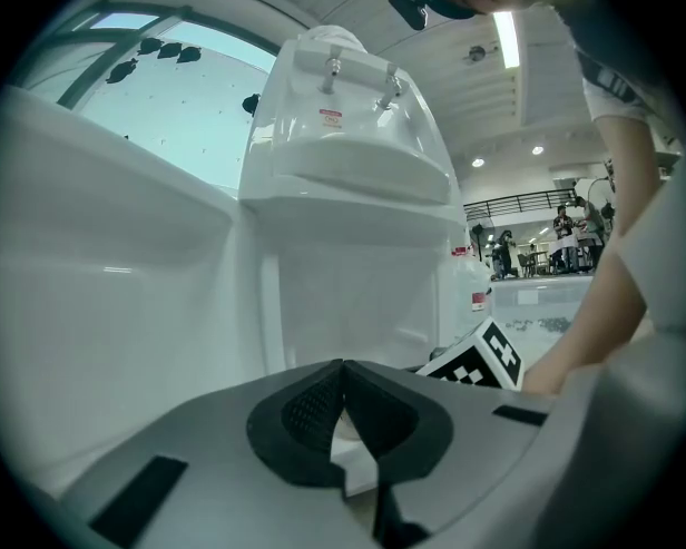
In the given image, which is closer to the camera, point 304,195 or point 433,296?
point 304,195

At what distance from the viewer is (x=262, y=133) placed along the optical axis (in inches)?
5.59

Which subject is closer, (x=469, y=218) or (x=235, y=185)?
(x=235, y=185)

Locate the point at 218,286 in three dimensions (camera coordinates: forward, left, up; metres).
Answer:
(0.118, 0.101, -0.010)

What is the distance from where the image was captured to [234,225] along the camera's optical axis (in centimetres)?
12.8

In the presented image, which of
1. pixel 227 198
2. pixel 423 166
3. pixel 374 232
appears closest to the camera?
pixel 227 198

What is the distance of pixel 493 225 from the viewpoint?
17.783ft

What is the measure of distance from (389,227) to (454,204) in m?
0.119

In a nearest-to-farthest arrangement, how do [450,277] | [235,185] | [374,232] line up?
1. [374,232]
2. [450,277]
3. [235,185]

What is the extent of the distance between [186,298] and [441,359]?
0.686ft

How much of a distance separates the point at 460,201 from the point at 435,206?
0.071 metres

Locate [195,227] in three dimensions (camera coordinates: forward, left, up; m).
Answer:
(0.098, 0.109, 0.035)

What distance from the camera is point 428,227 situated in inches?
8.70

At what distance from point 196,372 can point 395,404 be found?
5.68 inches

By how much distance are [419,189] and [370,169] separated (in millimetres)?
69

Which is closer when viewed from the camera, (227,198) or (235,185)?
(227,198)

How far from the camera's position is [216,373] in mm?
109

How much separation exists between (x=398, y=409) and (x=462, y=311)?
967 mm

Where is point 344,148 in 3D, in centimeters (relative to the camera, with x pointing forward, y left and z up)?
(13.6, -0.2, 11.8)

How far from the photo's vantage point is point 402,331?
322mm

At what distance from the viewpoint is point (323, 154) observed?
13.7 centimetres

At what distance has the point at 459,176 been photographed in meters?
5.444

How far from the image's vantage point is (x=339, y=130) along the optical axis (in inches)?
7.65
